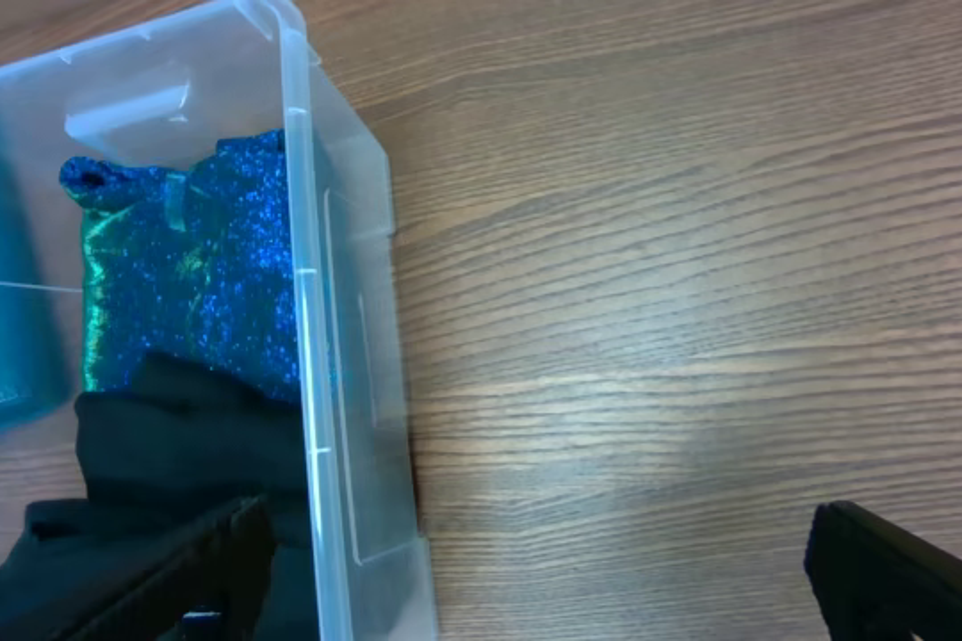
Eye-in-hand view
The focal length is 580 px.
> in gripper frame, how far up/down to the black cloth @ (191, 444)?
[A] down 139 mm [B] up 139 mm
A
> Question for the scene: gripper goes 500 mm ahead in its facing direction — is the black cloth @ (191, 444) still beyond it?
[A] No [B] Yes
A
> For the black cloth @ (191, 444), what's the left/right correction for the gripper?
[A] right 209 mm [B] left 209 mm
B
